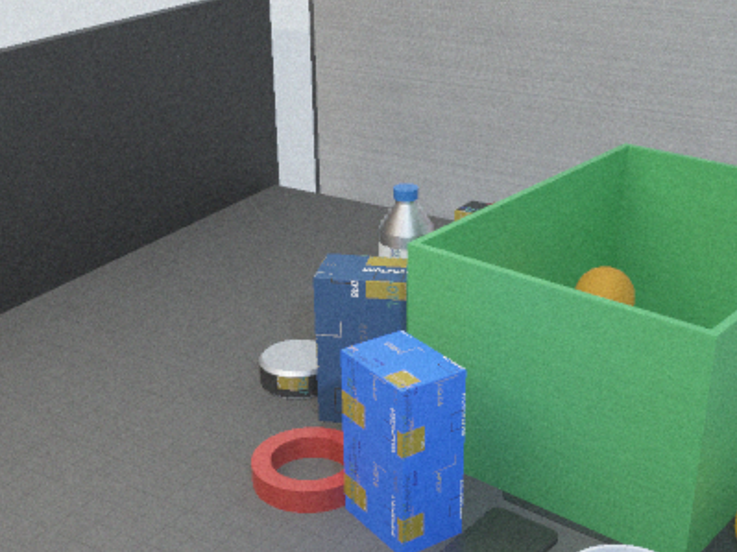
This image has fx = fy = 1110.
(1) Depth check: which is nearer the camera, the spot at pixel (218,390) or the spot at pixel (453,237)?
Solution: the spot at pixel (453,237)
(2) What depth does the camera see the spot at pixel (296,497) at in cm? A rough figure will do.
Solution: 100 centimeters
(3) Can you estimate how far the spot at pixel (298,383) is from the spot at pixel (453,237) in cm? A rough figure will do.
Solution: 25 centimeters
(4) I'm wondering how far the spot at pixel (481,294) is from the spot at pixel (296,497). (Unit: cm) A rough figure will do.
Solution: 25 centimeters
